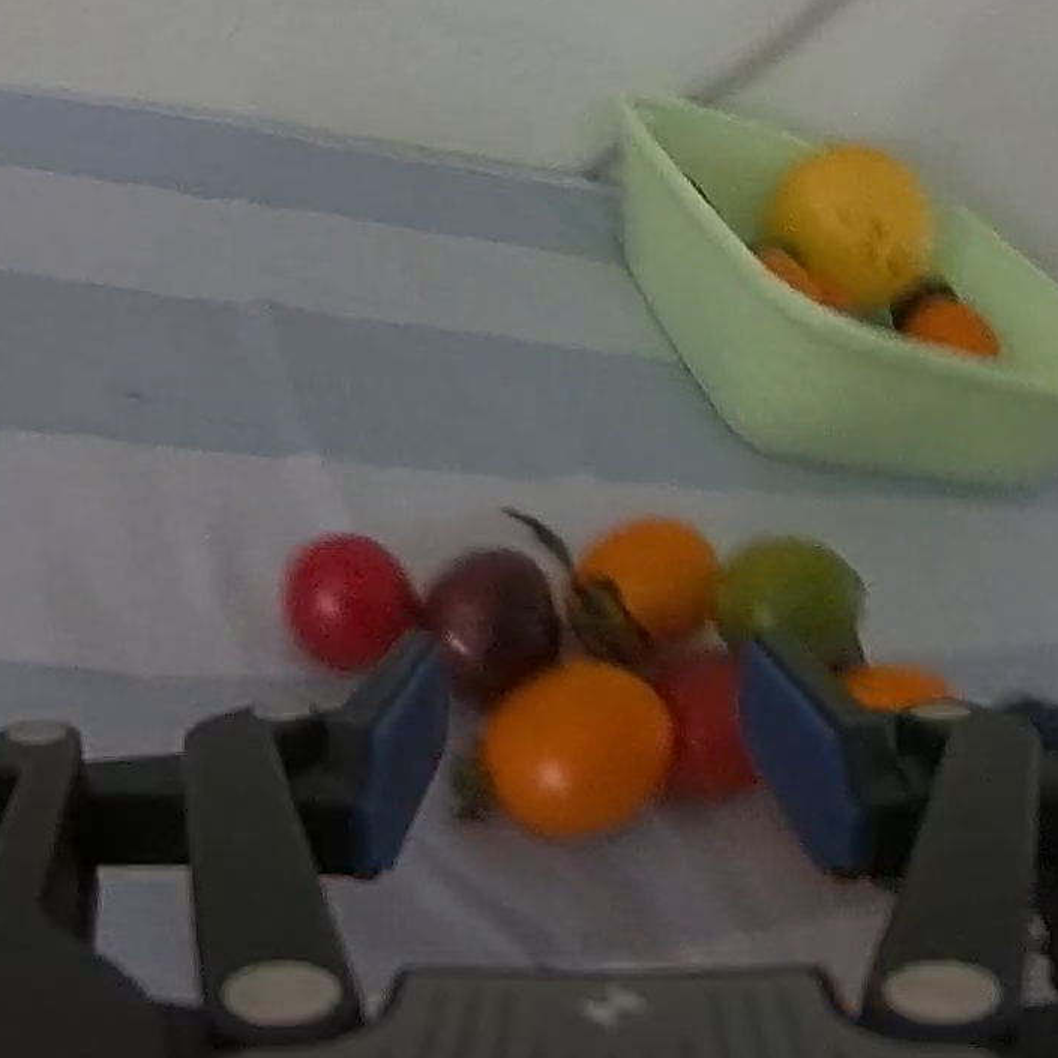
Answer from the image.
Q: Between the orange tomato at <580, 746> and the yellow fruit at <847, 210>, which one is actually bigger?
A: the yellow fruit
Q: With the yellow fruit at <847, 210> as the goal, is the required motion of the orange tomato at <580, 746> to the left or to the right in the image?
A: right
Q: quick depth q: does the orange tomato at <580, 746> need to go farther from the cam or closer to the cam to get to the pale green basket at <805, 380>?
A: farther
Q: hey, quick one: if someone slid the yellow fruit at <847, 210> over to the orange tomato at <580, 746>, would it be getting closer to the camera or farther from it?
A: closer
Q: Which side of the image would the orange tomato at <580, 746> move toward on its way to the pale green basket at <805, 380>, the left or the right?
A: right
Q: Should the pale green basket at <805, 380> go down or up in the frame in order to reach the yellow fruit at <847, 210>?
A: up
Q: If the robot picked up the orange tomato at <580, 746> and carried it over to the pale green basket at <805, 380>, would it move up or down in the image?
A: up
